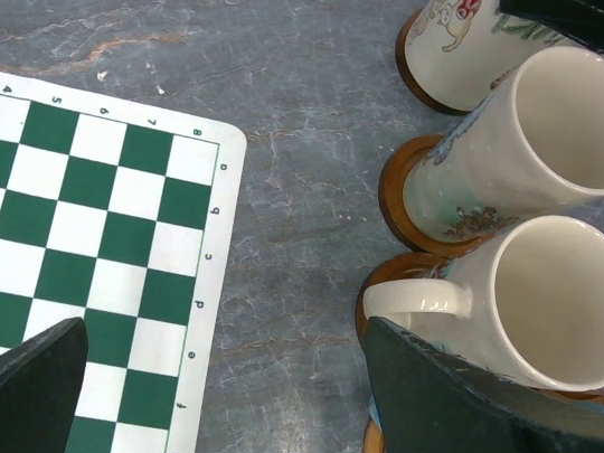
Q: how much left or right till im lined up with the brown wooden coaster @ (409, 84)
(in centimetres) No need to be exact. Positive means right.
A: 16
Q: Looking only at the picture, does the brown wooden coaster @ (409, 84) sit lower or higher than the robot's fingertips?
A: higher
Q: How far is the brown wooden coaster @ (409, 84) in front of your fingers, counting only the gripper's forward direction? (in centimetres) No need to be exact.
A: 32
